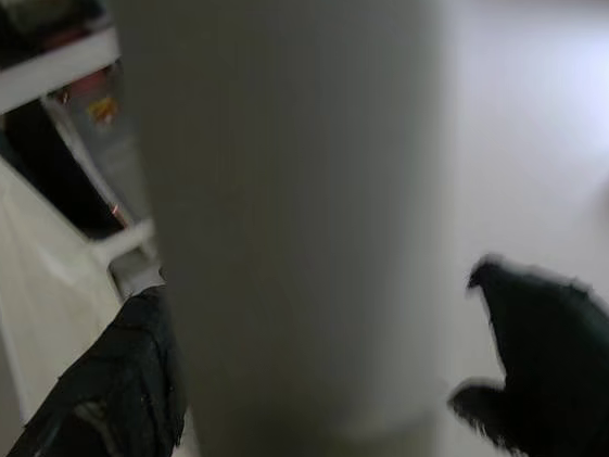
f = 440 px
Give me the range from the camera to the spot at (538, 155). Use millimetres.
793 mm
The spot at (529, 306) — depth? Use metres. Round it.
0.08 m
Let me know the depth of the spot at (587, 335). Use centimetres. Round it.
7 cm
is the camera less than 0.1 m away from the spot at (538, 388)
yes
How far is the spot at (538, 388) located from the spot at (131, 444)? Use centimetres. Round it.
7 cm
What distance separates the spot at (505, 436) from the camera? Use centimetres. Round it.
8 cm
